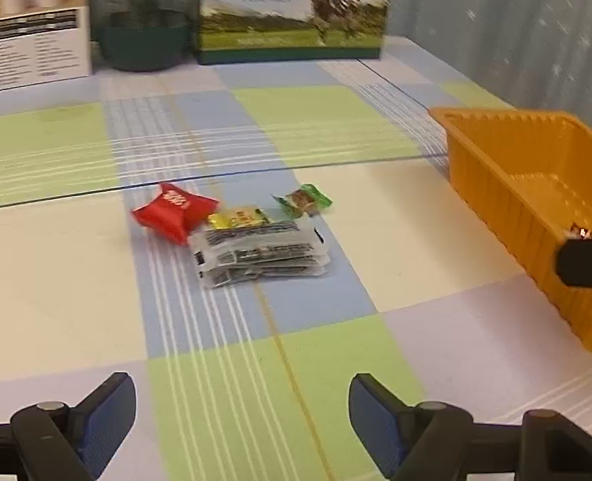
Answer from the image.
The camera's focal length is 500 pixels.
Operator: Could you check if the green-ended candy at x=303, y=200 is closer to the camera than 800 millimeters? True or false?
Robot: true
Operator: From the camera's viewpoint, is the spot at pixel x=263, y=252 closer in than the dark green jar at x=143, y=7? True or false?
Robot: true
Operator: Is the spot at pixel x=134, y=5 nearer than 200 millimeters to the camera or not? True or false?
Robot: false
Operator: Are the camera and the red packet at x=175, y=210 separated by more than 200 millimeters? True or false?
Robot: true
Operator: The beige box at x=33, y=8 is it farther from camera than the yellow-green packet at x=247, y=220? True or false?
Robot: true
Operator: Distance of the spot at pixel x=589, y=309 from the lens?
Robot: 302 millimeters
Operator: Please determine whether the spot at pixel x=310, y=448 is closer to the camera than the spot at pixel x=525, y=204. True or false?
Robot: true
